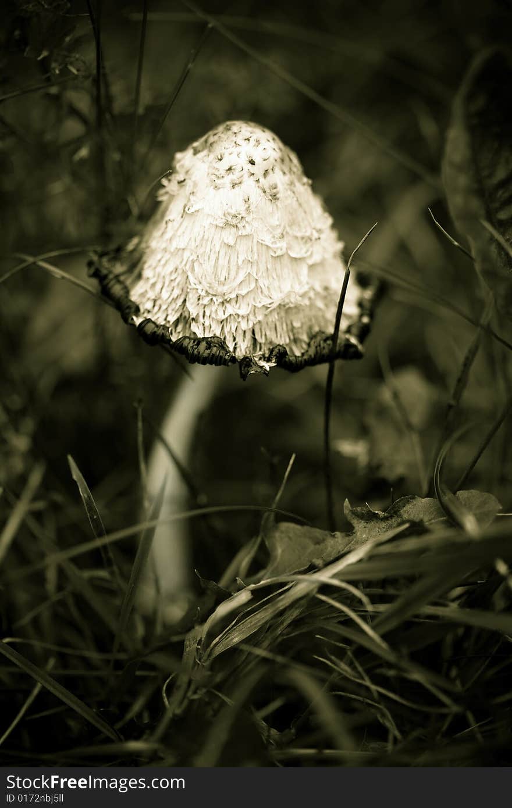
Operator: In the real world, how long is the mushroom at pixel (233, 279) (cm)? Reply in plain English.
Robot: Lengthwise, the mushroom at pixel (233, 279) comes in at around 12 cm.
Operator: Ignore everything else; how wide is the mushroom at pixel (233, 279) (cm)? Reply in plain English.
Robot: Edge to edge, the mushroom at pixel (233, 279) spans 7 cm.
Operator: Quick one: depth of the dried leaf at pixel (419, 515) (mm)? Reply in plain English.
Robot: From where the picture was taken, the dried leaf at pixel (419, 515) is about 187 mm away.
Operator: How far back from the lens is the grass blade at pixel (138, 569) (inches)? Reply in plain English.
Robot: Relative to the camera, the grass blade at pixel (138, 569) sits at a depth of 7 in.
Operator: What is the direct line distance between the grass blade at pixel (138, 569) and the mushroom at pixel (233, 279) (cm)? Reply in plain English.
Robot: distance from the grass blade at pixel (138, 569) to the mushroom at pixel (233, 279) is roughly 7 cm
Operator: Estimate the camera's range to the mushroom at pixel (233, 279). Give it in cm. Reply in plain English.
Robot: The z-distance from the camera to the mushroom at pixel (233, 279) is 19 cm.
